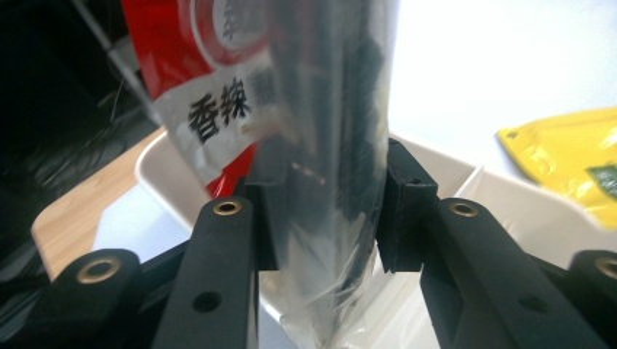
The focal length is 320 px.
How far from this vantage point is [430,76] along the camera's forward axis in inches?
13.44

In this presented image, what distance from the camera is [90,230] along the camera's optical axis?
1.059 ft

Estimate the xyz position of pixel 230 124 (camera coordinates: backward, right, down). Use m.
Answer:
(-0.203, -0.050, -0.033)

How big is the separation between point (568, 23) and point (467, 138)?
22.4 centimetres

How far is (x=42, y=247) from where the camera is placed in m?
0.323

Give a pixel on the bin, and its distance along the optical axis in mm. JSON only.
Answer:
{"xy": [450, 175], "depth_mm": 202}

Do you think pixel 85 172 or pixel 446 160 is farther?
pixel 85 172

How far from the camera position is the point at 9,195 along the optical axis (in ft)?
3.785

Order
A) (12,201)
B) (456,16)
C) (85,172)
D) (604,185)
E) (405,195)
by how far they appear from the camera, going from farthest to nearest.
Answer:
1. (85,172)
2. (12,201)
3. (456,16)
4. (604,185)
5. (405,195)

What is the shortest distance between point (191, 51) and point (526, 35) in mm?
378

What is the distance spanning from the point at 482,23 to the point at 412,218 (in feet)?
1.351

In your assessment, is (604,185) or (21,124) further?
(21,124)

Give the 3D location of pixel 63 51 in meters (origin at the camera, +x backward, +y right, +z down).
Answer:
(-1.296, -1.015, -0.510)

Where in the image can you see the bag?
(328, 146)

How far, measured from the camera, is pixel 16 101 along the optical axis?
1227 millimetres

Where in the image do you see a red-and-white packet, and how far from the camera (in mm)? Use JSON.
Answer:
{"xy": [211, 71], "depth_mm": 174}

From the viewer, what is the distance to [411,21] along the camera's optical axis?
42.8 cm

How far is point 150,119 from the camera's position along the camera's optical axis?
1570 mm

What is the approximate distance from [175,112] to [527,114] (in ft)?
0.947

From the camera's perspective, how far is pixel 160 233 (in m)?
0.278
